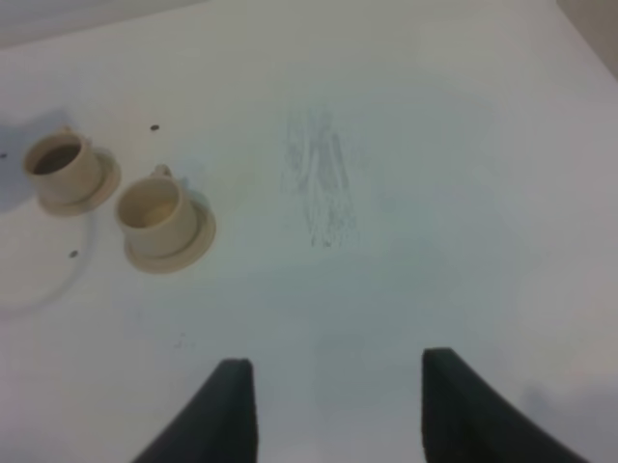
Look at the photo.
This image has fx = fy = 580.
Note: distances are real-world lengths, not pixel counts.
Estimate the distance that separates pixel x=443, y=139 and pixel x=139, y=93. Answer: 33.0 cm.
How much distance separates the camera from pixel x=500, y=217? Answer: 45.6 cm.
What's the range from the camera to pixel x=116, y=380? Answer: 42.0 cm.
